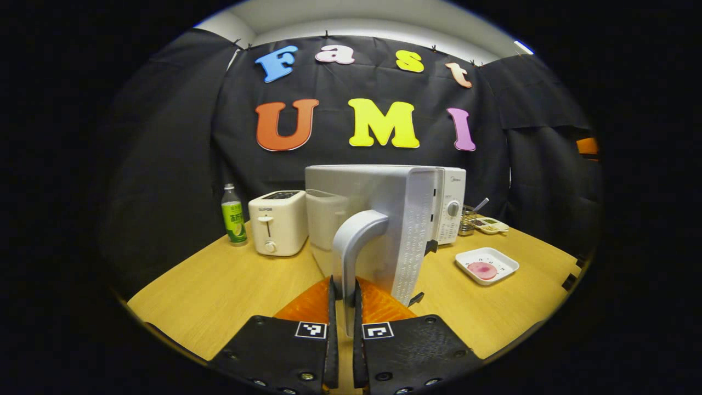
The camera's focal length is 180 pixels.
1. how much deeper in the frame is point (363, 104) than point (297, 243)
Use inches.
about 12.1 inches
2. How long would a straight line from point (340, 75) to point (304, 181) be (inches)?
about 25.6 inches
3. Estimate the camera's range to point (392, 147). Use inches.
about 29.9 inches
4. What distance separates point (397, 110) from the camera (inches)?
about 29.0 inches
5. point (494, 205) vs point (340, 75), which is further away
point (494, 205)
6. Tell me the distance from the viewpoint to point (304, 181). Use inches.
about 28.9 inches
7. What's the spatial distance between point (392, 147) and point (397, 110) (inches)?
about 9.0 inches
